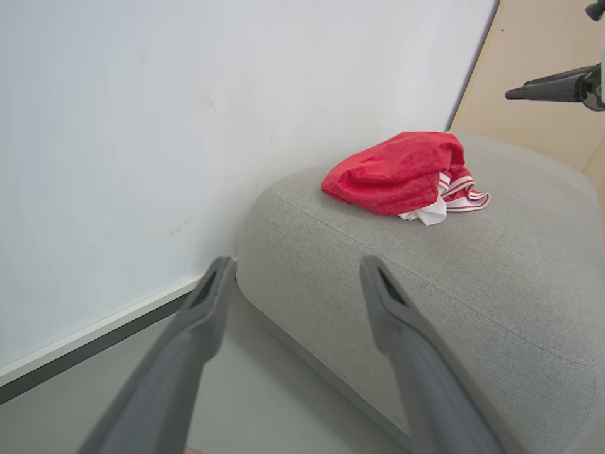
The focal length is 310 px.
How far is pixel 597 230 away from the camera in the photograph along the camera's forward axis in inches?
22.73

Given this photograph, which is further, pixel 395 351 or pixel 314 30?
pixel 314 30

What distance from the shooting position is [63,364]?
49.2 cm

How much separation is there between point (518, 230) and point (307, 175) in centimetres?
35.0

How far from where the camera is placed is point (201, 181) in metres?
0.57

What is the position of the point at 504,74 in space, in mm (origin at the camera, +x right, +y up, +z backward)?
(889, 674, -1378)

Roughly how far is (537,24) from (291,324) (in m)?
1.58

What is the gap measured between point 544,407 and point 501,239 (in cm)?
22.0

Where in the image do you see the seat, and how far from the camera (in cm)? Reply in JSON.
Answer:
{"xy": [452, 284], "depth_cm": 38.4}

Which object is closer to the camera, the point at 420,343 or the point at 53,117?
the point at 420,343

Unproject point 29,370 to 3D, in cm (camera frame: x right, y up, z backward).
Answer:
(-43.3, -22.7, -44.0)

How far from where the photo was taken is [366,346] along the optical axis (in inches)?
16.97

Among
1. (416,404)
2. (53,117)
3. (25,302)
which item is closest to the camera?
(416,404)

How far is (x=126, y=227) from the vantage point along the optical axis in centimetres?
48.9

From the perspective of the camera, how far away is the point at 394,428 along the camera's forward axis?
464mm

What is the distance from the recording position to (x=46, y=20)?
0.31 metres

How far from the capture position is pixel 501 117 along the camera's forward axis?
143.1cm

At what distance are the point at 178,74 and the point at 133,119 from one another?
3.74 inches
